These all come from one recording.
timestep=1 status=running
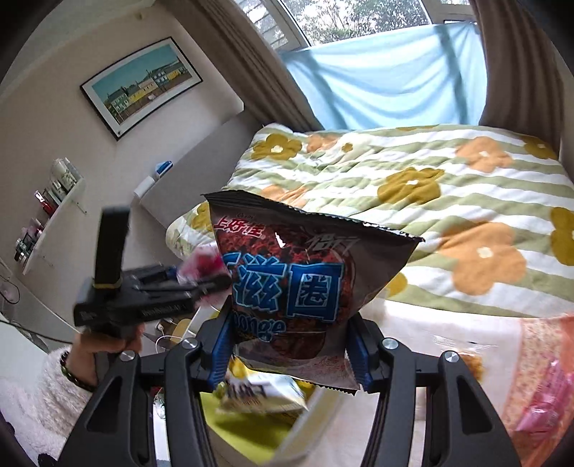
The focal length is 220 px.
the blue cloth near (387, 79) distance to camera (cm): 97.4
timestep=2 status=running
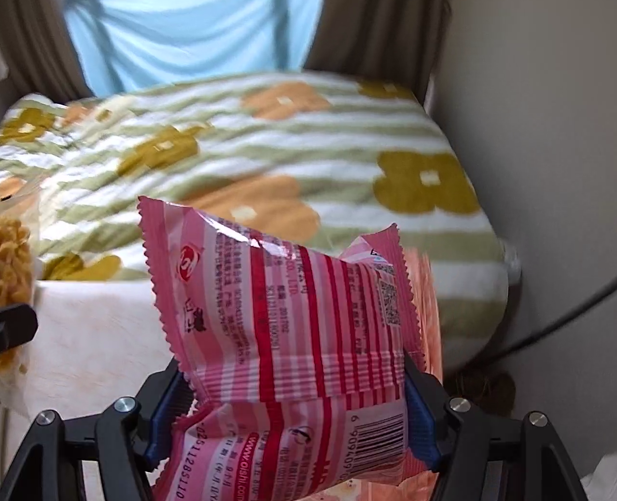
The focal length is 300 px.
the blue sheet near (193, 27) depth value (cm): 103.1
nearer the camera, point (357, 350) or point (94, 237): point (357, 350)
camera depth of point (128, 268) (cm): 46.0
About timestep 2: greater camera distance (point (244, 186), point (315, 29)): point (315, 29)
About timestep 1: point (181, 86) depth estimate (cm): 107.5
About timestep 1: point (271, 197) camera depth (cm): 104.1
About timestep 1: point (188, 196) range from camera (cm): 116.8
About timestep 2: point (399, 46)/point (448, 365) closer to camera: point (448, 365)
